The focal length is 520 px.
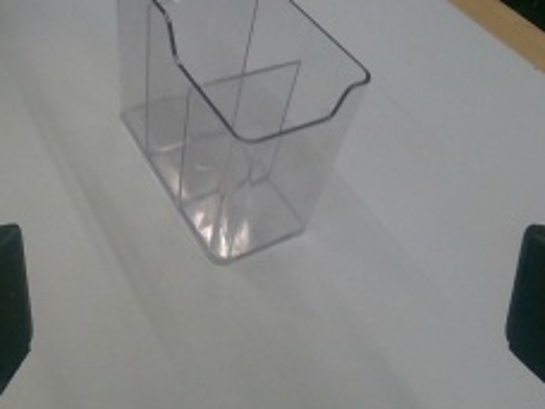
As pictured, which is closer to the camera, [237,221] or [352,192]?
[237,221]

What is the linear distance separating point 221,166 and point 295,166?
0.033 meters

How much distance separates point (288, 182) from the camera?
23.5 cm

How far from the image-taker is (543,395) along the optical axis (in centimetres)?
26.0

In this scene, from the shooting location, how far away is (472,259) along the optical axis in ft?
1.002

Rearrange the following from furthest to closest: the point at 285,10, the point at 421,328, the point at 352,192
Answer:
the point at 352,192 → the point at 421,328 → the point at 285,10

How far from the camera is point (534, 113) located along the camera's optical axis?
0.412 meters

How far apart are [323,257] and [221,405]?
99 millimetres

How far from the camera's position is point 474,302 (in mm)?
286

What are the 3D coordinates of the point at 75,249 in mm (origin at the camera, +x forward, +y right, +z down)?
(250, -98, 23)

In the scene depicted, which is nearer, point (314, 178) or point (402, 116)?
point (314, 178)

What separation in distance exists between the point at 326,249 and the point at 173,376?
0.357 feet

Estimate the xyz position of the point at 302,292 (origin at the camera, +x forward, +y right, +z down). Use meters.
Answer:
(0.265, 0.014, 0.044)

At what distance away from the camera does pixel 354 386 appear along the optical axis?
0.239 metres

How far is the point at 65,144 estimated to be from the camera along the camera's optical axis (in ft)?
0.957

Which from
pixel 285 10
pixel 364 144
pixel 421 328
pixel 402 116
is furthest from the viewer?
pixel 402 116

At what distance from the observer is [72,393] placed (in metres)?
0.206

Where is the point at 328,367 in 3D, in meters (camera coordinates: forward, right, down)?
(0.242, 0.025, 0.075)

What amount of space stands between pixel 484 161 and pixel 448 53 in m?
0.124

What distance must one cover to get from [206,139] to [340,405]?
0.426ft

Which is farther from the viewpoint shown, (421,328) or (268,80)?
(421,328)

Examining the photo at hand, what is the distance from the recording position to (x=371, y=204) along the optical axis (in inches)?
12.41

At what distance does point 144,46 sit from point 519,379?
0.240m
